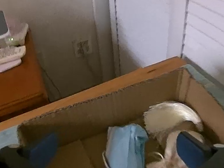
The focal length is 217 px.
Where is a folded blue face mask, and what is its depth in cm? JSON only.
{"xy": [126, 153], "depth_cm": 23.1}
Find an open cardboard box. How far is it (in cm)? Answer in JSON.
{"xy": [90, 109], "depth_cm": 26.0}
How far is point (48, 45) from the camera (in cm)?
84.6
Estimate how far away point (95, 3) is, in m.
0.818
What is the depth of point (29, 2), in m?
0.709
